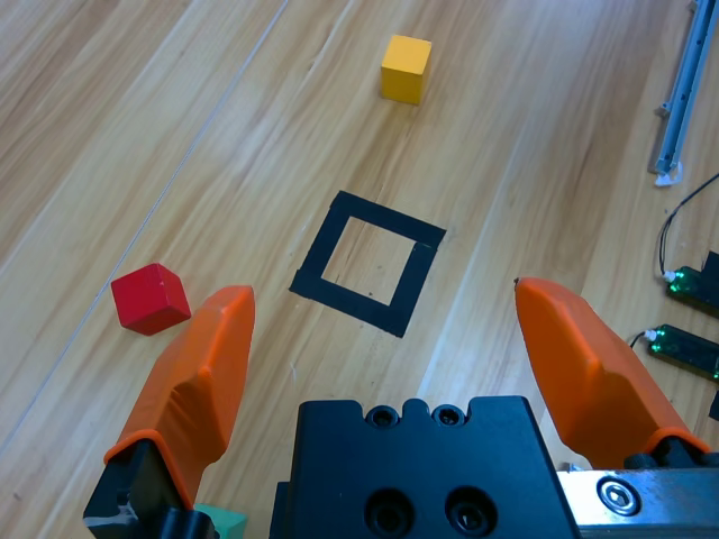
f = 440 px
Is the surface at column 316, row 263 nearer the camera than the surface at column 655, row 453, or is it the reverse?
the surface at column 655, row 453
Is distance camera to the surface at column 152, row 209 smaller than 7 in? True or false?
false
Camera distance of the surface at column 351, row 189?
15.8 in
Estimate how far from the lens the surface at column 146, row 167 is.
16.7 in
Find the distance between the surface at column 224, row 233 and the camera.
15.6 in
